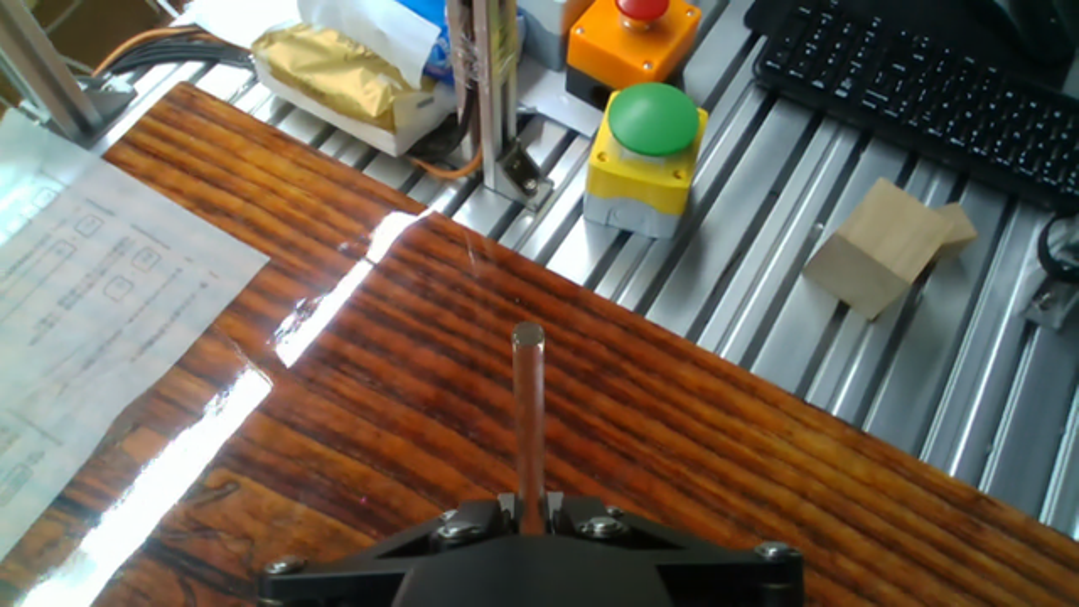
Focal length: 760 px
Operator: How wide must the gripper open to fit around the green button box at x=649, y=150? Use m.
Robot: approx. 0.072 meters
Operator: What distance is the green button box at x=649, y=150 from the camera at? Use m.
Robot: approx. 0.493 meters
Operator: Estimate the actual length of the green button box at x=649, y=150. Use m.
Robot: approx. 0.103 meters
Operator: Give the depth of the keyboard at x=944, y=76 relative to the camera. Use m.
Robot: approx. 0.620 meters
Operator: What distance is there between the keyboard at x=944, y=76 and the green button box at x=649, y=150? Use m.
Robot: approx. 0.298 meters
